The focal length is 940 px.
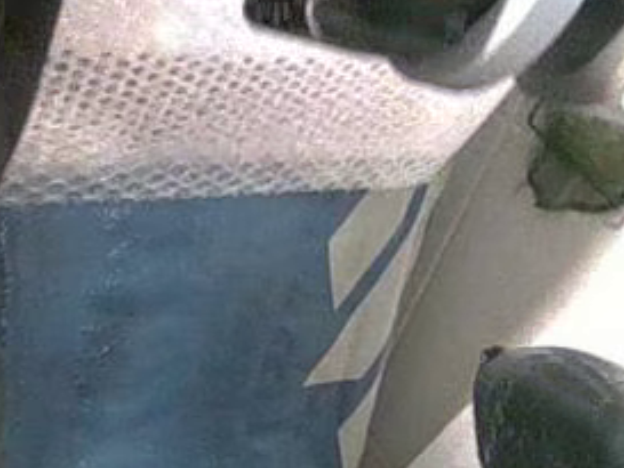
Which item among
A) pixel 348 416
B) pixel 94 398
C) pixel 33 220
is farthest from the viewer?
pixel 348 416

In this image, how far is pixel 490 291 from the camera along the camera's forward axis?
622mm

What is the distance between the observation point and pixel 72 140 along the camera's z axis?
1.149 feet

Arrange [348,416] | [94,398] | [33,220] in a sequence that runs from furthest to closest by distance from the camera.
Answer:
[348,416] > [94,398] > [33,220]

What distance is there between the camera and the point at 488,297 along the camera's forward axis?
0.623 metres

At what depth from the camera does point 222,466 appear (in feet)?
1.622

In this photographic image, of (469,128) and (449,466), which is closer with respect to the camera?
(469,128)

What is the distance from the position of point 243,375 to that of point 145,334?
6.6cm

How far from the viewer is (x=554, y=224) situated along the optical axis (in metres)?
0.584

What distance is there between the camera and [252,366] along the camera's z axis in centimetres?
47.9

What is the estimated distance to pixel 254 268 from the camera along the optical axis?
45.7cm

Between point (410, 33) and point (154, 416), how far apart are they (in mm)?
325

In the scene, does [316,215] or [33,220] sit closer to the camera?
[33,220]

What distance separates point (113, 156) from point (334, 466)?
0.245m

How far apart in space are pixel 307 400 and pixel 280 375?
0.077 feet

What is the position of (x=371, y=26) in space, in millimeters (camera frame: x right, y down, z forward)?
(11, -40, 183)

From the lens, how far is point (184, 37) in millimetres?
345

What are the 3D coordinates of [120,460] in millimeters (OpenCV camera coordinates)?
(-99, 116, 458)

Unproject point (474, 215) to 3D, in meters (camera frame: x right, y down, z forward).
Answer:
(0.103, -0.012, 0.632)

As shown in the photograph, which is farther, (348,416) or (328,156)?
(348,416)

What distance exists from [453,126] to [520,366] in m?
0.359

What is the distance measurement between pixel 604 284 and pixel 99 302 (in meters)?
0.298

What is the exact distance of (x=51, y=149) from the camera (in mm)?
348
